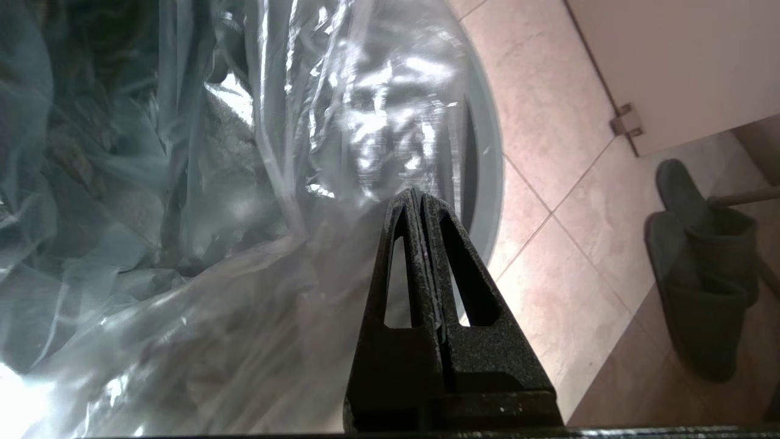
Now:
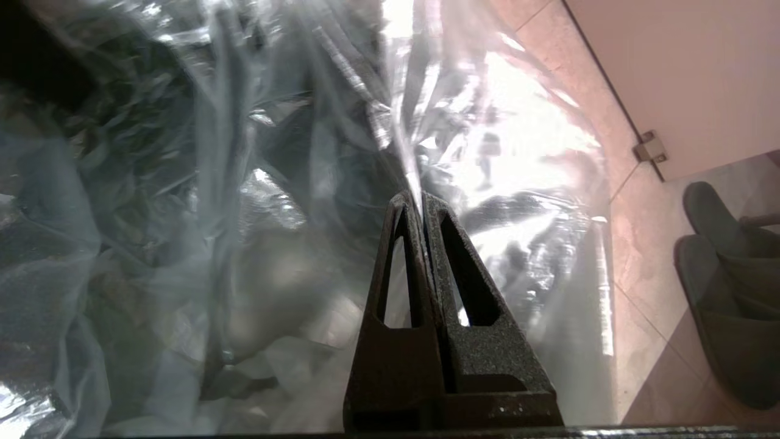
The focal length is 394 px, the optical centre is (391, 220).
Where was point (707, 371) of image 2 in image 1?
[669, 345]
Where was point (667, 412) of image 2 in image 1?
[629, 384]
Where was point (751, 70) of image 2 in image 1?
[730, 40]
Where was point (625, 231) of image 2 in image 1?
[598, 205]
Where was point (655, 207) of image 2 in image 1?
[628, 181]
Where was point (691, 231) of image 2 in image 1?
[661, 208]
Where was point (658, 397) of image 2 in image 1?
[621, 369]
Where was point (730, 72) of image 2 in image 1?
[710, 42]
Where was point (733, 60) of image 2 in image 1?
[714, 30]
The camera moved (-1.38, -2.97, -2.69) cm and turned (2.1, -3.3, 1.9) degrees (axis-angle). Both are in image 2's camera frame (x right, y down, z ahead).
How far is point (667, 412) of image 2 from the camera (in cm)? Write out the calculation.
In image 1: (629, 384)
Lens distortion: small
Corrected for the turn = (629, 384) rotated by (-2.1, 3.3, -1.9) degrees = (671, 399)
Parallax in y = 399 - 412 = -13 px
Pixels from centre = 399 - 220 = 179 px
Depth = (focal length · move down - pixels from centre · move ahead) / parallax = (394 · (-2.97) - 179 · (-2.69)) / (-13) = (-1170.18 - (-481.51)) / (-13) = -688.67 / (-13) = 53.0 cm
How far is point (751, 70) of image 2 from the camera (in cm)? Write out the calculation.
In image 1: (730, 40)
Lens distortion: small
Corrected for the turn = (730, 40) rotated by (-2.1, 3.3, -1.9) degrees = (759, 36)
Parallax in y = 36 - 70 = -34 px
Pixels from centre = 36 - 220 = -184 px
Depth = (focal length · move down - pixels from centre · move ahead) / parallax = (394 · (-2.97) - (-184) · (-2.69)) / (-34) = (-1170.18 - 494.96) / (-34) = -1665.14 / (-34) = 49.0 cm
